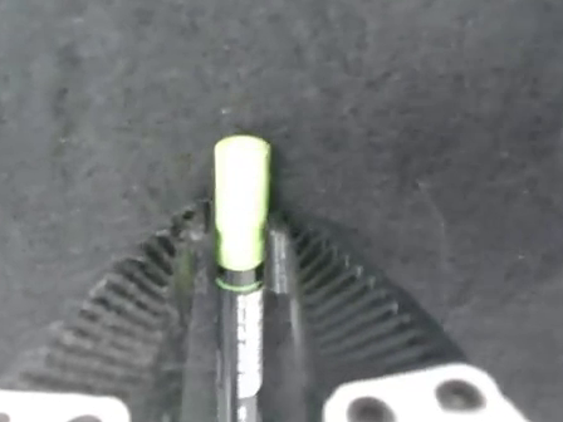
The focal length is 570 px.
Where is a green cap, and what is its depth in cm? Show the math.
Location: (241, 199)
Edges: (242, 135), (242, 270)
Apparent span = 270 − 135 = 135 px
Real span ≈ 2.8 cm
Depth = focal length × real span / apparent span = 570 × 2.8 / 135 = 11.8 cm
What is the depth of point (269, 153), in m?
0.112
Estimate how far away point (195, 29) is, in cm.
10.2
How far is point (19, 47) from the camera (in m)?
0.103
